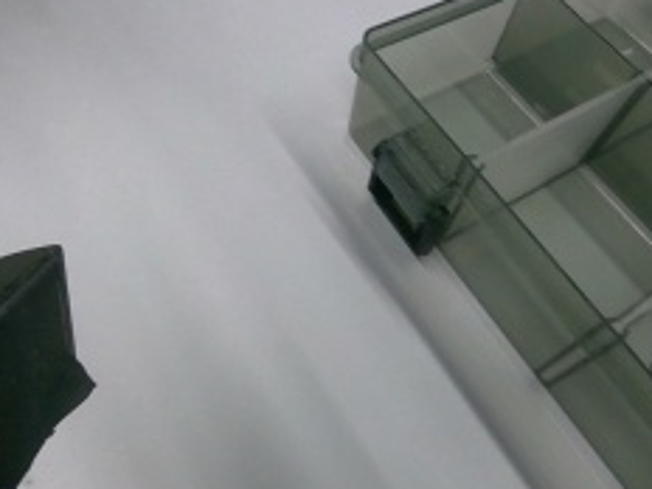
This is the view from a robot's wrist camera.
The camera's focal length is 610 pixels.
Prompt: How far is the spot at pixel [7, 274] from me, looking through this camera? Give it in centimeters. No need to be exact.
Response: 8 cm

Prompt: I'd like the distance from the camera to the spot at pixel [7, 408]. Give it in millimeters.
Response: 73 mm

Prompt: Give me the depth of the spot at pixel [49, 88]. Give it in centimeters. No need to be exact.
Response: 20 cm

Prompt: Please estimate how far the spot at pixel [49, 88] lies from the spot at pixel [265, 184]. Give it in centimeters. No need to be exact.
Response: 8 cm

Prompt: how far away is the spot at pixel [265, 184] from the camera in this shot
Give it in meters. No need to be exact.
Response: 0.19 m

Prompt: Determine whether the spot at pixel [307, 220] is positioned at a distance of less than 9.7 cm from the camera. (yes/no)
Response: no

